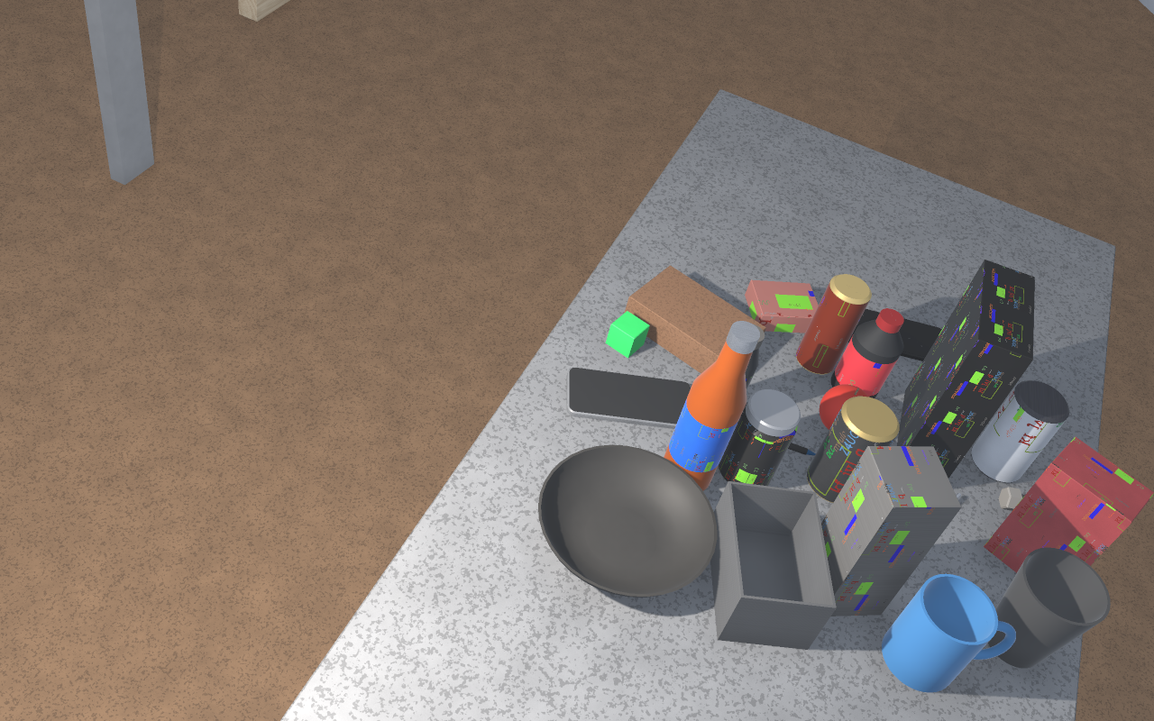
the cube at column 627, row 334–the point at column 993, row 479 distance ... 0.48 metres.
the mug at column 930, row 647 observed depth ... 1.04 metres.
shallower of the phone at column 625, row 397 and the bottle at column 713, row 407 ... The bottle.
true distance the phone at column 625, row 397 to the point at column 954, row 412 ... 0.37 metres.
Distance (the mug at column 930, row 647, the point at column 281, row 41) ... 2.74 metres.
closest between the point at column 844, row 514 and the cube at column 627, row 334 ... The point at column 844, row 514.
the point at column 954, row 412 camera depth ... 1.20 metres.
